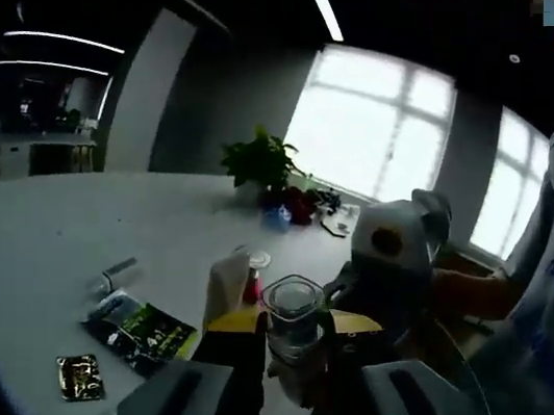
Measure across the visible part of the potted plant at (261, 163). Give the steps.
Physical size ≈ 26.7 cm
Edge pixels: (249, 141), (275, 190)
Apparent size = sqrt((275 - 249)^2 + (190 - 141)^2) = 55 px
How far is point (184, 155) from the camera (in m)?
2.82
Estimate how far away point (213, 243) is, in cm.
56.5
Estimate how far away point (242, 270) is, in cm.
18.3
